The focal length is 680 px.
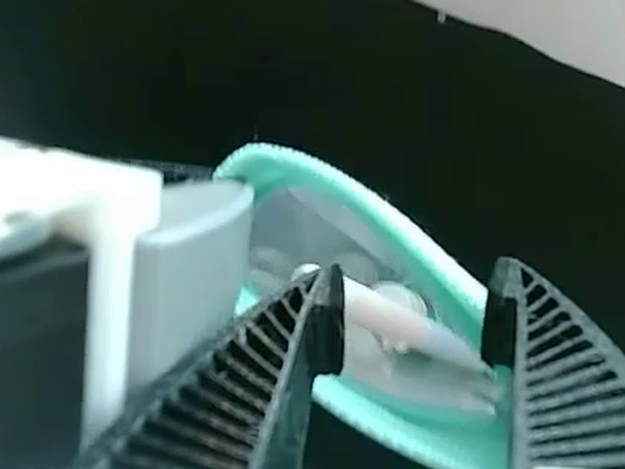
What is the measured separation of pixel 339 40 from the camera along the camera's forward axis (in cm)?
45.9

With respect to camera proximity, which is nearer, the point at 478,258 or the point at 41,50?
the point at 478,258

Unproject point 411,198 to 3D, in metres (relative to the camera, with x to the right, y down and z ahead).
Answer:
(0.056, -0.020, 0.384)

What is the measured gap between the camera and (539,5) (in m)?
0.39

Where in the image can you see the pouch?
[349, 208]

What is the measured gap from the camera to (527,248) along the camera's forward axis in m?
0.36

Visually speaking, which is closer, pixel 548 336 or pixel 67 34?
pixel 548 336

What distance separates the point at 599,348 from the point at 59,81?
44.5 cm

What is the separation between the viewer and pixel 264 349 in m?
0.12

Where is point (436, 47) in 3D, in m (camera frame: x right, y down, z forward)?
(0.081, -0.123, 0.440)

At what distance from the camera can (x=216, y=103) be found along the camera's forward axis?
1.457 feet

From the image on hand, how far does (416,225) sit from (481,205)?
3.9 centimetres

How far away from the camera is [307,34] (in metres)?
0.47

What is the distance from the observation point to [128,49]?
48.2cm

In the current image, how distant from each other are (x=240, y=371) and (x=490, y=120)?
1.088 feet

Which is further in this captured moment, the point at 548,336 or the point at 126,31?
the point at 126,31

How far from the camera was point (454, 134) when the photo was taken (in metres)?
0.40

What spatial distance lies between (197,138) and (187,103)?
32 mm
